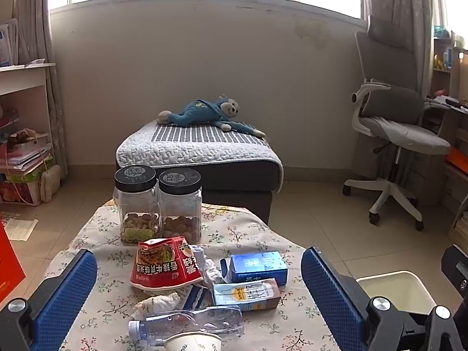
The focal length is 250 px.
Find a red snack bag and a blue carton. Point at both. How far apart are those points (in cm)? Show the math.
Red snack bag: pixel (164, 264), depth ≈ 40.7 cm
Blue carton: pixel (258, 266), depth ≈ 45.8 cm
Gap in the image plane ≈ 17.3 cm
Depth gap = 45.8 - 40.7 = 5.1 cm
Straight-line distance = sqrt(gap in the image plane^2 + depth gap^2) = sqrt(17.3^2 + 5.1^2) = 18.0 cm
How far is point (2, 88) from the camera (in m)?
0.79
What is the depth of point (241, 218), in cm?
65.7
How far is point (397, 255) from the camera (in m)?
0.84
